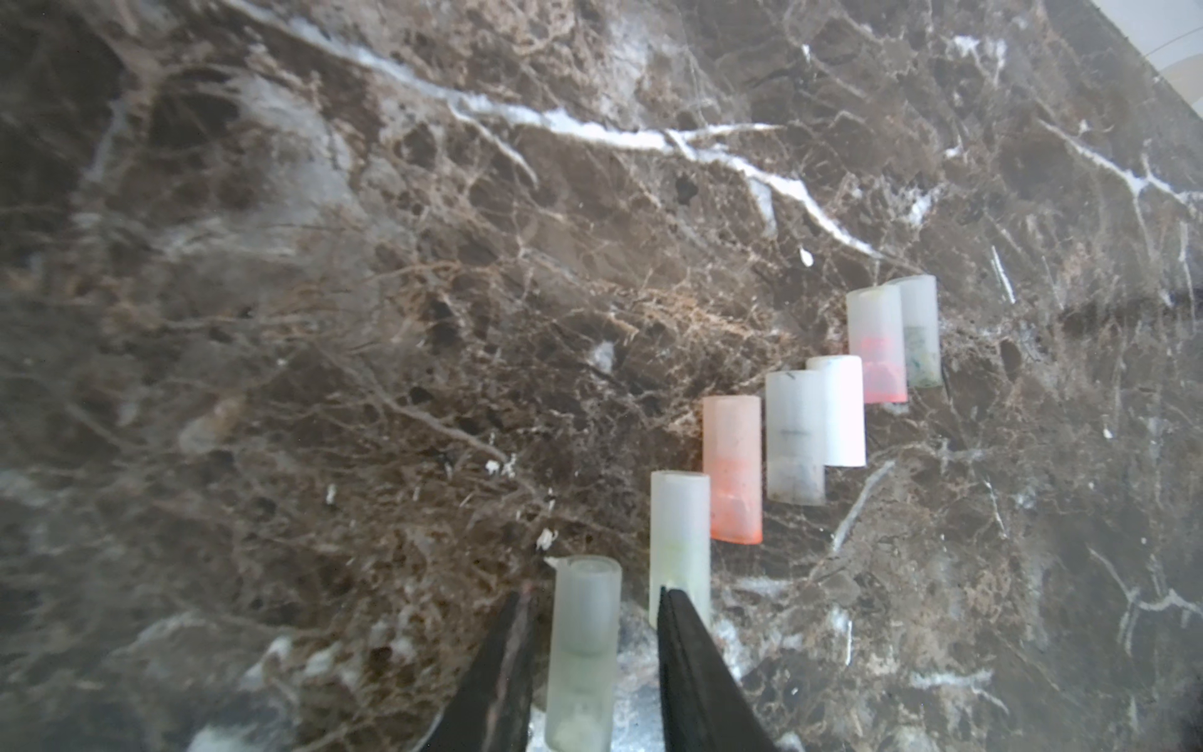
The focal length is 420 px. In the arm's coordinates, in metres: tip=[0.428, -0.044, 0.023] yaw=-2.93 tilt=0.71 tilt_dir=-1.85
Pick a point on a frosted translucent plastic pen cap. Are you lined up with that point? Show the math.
Frosted translucent plastic pen cap: at (678, 570)
Spot straight below the gripper: (590, 608)
Gap right in the image ~ 0.022 m
Gap up in the image ~ 0.006 m
Image right, in the arm's axes = (cos(yaw), sin(yaw)) = (cos(-2.93), sin(-2.93)) = (-0.978, -0.210)
Image up, in the arm's axes = (-sin(yaw), cos(yaw)) = (0.210, -0.978)
Move = gap right * image right + gap up * image up = 0.022 * (-0.978, -0.210) + 0.006 * (0.210, -0.978) = (-0.020, -0.010) m
Goal = tip + move = (0.428, -0.044) + (-0.020, -0.010) = (0.408, -0.054) m
Distance to move = sqrt((-0.020)**2 + (-0.010)**2) = 0.022 m
Lined up (within 0.02 m)? 0.022 >= 0.02, so no
